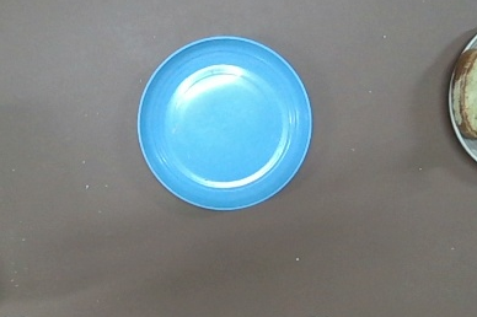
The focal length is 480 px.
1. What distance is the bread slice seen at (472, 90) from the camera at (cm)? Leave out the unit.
52.0
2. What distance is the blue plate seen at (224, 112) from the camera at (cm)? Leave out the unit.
55.6
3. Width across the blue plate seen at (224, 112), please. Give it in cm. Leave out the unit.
19.8
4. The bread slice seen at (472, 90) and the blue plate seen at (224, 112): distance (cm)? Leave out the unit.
27.4
